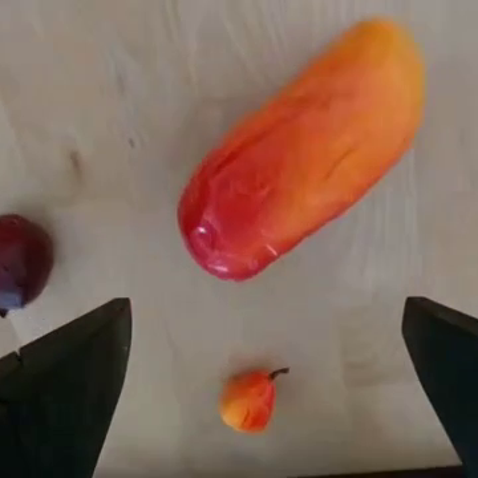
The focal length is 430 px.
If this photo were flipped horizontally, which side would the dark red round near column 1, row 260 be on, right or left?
right
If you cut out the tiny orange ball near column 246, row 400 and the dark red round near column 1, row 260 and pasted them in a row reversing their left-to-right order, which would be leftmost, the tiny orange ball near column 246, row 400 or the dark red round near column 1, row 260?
the tiny orange ball
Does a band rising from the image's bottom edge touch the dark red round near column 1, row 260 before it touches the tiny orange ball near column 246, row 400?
no
